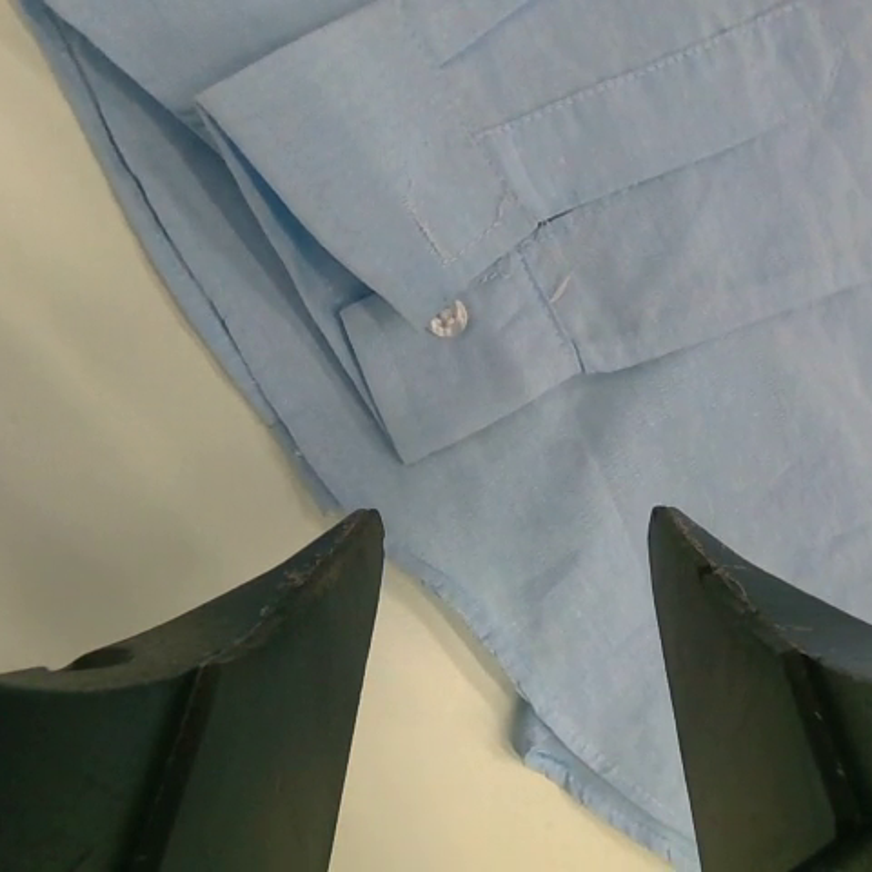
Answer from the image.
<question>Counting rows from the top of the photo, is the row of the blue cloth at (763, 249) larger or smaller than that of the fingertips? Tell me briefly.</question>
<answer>The row number is smaller for the blue cloth at (763, 249).</answer>
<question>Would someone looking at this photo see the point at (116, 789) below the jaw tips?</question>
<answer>yes</answer>
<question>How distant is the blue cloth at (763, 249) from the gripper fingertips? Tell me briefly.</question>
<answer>approx 0.119 m</answer>
